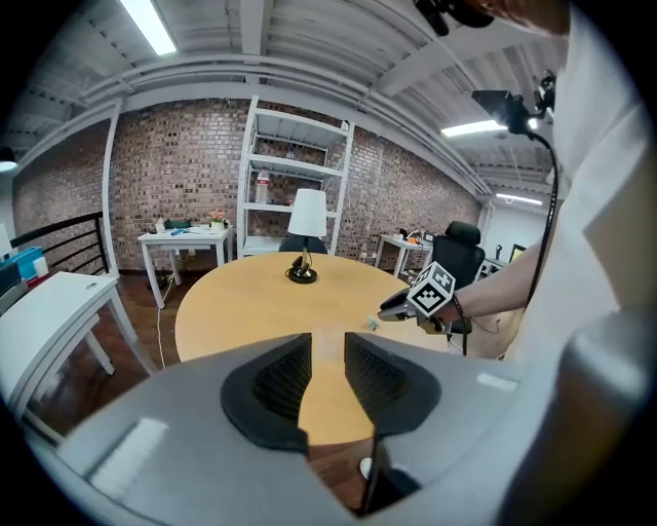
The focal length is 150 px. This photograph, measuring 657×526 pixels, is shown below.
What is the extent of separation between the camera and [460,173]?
2.977 metres

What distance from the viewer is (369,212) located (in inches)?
98.17

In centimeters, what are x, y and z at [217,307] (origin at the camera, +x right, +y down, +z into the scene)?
(-35.5, 14.8, 41.6)

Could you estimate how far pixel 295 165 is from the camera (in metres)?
1.263

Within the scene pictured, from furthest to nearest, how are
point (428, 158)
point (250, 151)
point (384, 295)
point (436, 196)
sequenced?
point (436, 196) > point (428, 158) > point (250, 151) > point (384, 295)

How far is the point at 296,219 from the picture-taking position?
22.61 inches

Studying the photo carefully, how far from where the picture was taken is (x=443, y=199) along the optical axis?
313.3 cm

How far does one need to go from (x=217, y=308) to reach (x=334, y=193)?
212.3cm

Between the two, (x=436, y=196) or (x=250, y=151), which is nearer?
(x=250, y=151)

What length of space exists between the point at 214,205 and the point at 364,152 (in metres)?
2.286

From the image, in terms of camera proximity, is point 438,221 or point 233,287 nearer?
point 233,287

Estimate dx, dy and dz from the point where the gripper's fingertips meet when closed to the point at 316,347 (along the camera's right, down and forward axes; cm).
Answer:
(-4.1, 16.5, 24.8)

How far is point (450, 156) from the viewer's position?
7.540 feet

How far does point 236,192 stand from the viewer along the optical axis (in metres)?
1.689

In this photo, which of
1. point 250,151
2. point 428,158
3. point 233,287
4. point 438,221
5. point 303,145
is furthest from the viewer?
point 438,221

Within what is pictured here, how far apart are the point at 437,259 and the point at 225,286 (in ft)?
5.528

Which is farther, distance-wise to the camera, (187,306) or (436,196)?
(436,196)

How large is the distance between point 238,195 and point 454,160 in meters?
3.906

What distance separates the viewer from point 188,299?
0.407 m

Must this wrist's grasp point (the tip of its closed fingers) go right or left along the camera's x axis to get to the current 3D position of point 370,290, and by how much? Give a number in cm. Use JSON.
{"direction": "right", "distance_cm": 17.7}

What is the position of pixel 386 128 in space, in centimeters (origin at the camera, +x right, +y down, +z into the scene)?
(94.4, -219.8, 203.1)

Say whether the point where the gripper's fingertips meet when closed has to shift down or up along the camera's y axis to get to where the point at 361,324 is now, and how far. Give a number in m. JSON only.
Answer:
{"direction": "down", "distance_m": 0.148}

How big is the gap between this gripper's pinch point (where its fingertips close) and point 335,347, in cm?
30.8

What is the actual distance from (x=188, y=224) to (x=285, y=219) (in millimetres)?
1178

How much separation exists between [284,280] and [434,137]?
3.154m

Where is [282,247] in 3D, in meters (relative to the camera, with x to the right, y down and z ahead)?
(-0.420, -0.124, 1.351)

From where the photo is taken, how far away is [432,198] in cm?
296.4
